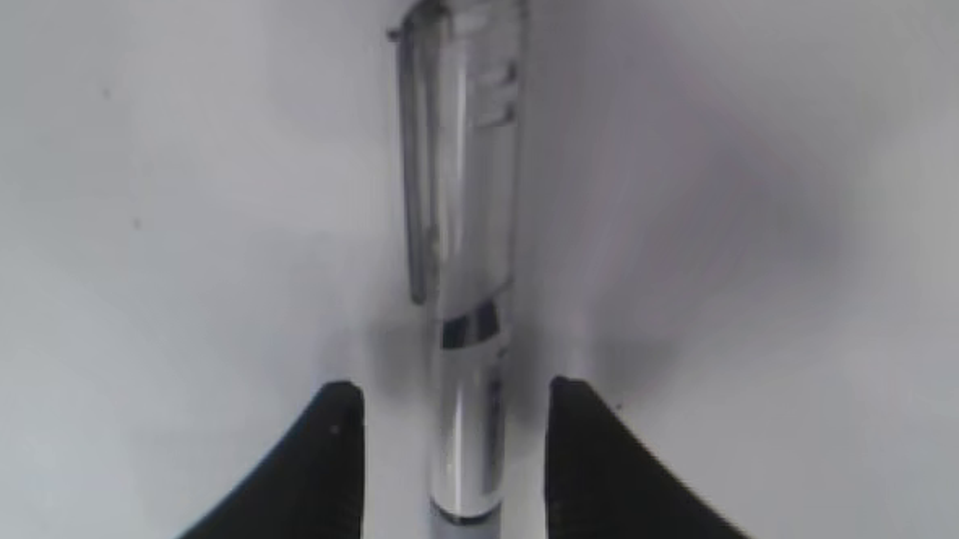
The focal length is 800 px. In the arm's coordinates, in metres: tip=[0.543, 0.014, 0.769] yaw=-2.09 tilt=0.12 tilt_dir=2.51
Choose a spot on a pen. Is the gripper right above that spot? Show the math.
Pen: pixel (471, 275)
Spot straight below the gripper: (454, 440)
Gap right in the picture ~ 0.002 m
Gap up in the picture ~ 0.031 m
Picture right, in the arm's axes = (cos(yaw), sin(yaw)) = (cos(-2.09), sin(-2.09)) = (-0.496, -0.868)
Picture up, in the arm's axes = (-sin(yaw), cos(yaw)) = (0.868, -0.496)
Move = gap right * picture right + gap up * picture up = 0.002 * (-0.496, -0.868) + 0.031 * (0.868, -0.496) = (0.026, -0.017) m
New position = tip + move = (0.543, 0.014) + (0.026, -0.017) = (0.569, -0.003) m
Distance to move = sqrt(0.026**2 + (-0.017)**2) = 0.031 m
Lined up (within 0.02 m)? 0.031 >= 0.02, so no
